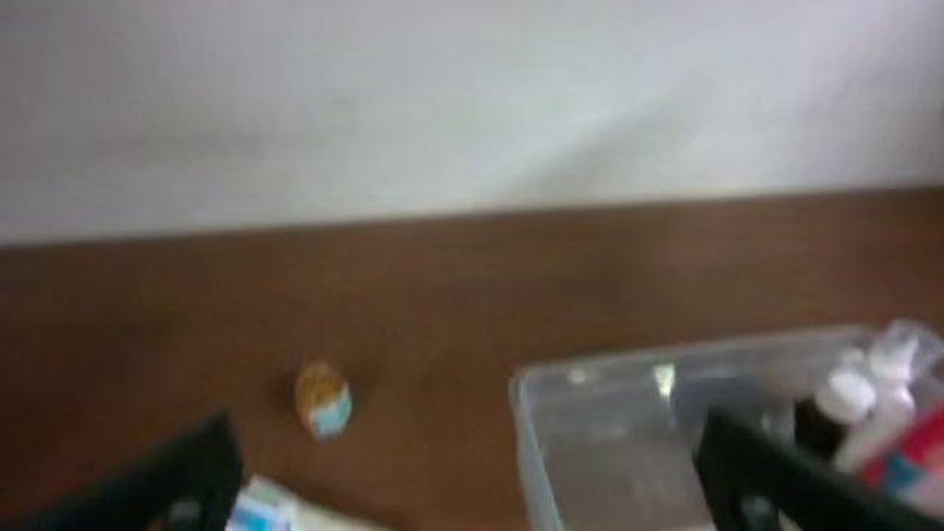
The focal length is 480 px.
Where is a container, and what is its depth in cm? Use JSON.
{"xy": [611, 410], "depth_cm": 40.4}
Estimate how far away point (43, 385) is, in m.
0.45
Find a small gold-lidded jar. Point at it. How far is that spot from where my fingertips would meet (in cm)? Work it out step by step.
Where the fingertips would meet: at (468, 436), depth ≈ 9.5 cm
Small gold-lidded jar: at (322, 393), depth ≈ 39.8 cm
Forward = object depth - fingertip depth = 39.8 - 9.5 = 30.3 cm
Right of the fingertips ≈ -12.5 cm
Down from the fingertips ≈ 7.1 cm
Distance = sqrt(forward^2 + right^2 + down^2) = sqrt(30.3^2 + (-12.5)^2 + 7.1^2) = 33.5 cm
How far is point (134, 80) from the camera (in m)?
0.52
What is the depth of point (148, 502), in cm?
6.9
